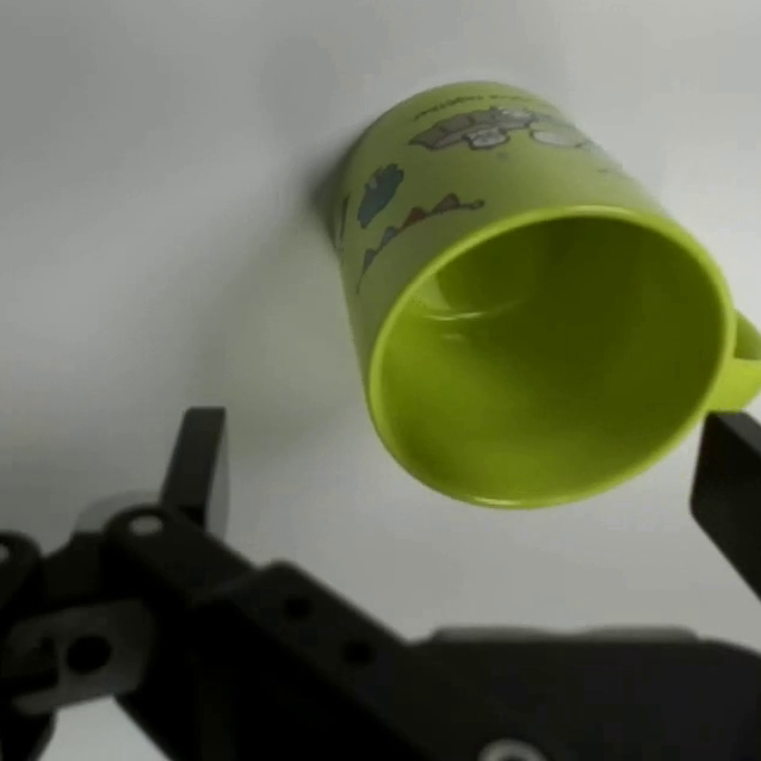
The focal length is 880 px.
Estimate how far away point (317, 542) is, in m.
0.357
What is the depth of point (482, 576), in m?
0.374
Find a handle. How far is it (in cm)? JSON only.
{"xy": [741, 389], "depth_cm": 23.6}
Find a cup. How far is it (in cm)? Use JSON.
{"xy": [555, 339], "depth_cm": 26.3}
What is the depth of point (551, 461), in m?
0.231
